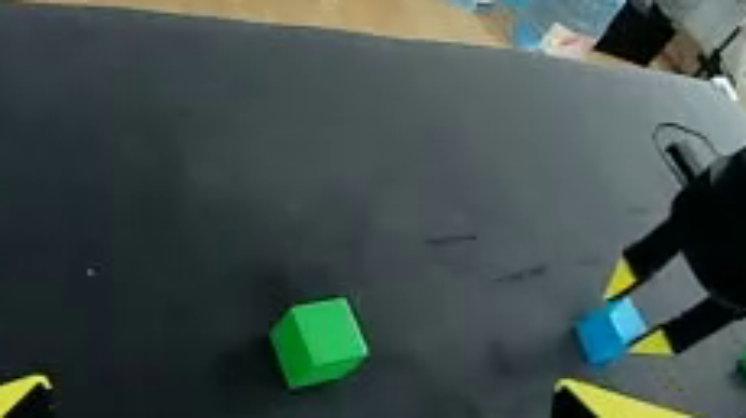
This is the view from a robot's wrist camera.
If one person said the green cube seen at 316,338 is left of the end blue cube seen at 604,335 and another said the end blue cube seen at 604,335 is left of the green cube seen at 316,338, which claim would be right, the second claim or the first claim?
A) the second claim
B) the first claim
-> B
A vertical line starts at the photo's centre and slides sideways. To cross the end blue cube seen at 604,335 before reaching a side edge, which way should it slide, left or right?
A) left
B) right
-> B
